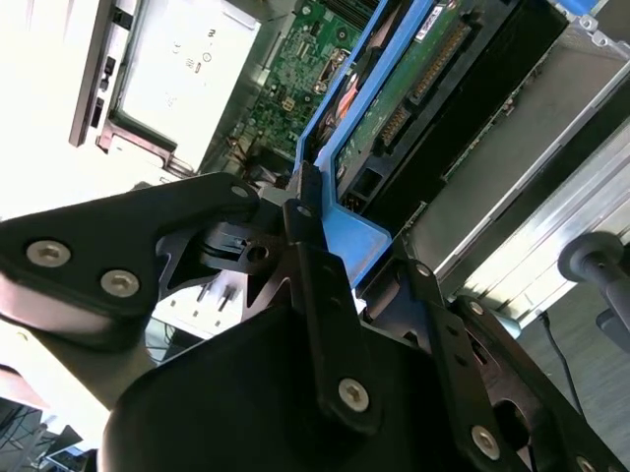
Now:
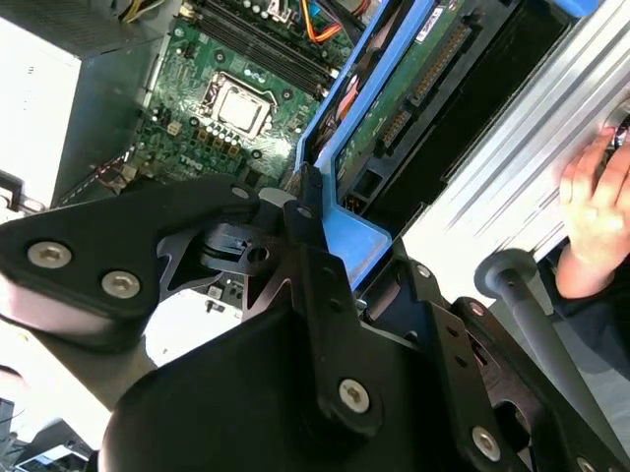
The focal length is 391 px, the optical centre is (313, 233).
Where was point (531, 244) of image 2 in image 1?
[619, 227]
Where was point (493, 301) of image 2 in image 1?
[574, 285]
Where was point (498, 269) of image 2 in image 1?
[584, 252]
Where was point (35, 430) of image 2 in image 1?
[63, 423]
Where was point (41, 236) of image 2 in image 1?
on the gripper
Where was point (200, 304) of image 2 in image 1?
hidden
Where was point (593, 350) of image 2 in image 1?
out of view
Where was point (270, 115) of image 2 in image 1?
hidden
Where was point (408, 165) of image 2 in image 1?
moved
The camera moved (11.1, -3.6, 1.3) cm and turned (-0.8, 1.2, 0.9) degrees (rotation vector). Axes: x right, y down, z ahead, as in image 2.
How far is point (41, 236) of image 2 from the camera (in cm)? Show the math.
Same point in image 1: it moves with the camera, so can't triangulate
Depth by eye ≈ 6.7 cm
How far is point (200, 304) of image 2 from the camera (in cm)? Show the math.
Same point in image 1: hidden, so can't triangulate
Depth by eye ≈ 34.7 cm
